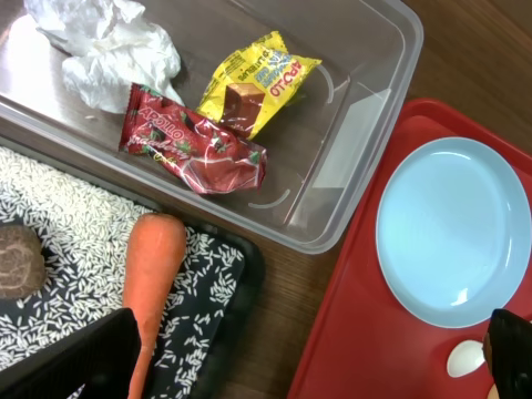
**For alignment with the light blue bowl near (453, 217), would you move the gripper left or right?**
Right.

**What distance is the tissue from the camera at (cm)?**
~24.7 centimetres.

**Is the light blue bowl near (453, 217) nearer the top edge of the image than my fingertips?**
Yes.

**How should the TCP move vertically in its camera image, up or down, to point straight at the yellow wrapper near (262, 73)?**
Up.

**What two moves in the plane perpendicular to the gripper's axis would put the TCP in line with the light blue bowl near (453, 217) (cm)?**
Right 14.3 centimetres, then down 10.7 centimetres.

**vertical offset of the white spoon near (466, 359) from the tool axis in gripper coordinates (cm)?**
Down 22.7 centimetres.

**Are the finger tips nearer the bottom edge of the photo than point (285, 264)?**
Yes.

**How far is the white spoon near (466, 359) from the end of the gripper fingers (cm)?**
~32.7 centimetres.

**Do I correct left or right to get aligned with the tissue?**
Left.

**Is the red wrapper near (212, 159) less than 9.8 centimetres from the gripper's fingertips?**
No.

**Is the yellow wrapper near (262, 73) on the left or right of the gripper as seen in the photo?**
Left.

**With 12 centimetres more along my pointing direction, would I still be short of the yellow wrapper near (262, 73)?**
Yes.

